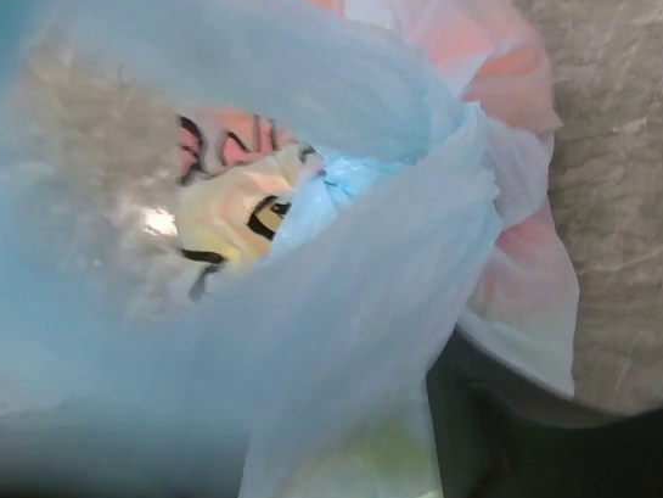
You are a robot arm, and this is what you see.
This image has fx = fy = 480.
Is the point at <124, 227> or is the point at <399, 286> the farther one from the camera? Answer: point at <124, 227>
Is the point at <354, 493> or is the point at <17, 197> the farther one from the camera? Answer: point at <17, 197>
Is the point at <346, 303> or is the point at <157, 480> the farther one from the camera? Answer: point at <346, 303>
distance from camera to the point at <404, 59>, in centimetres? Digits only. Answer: 15.4
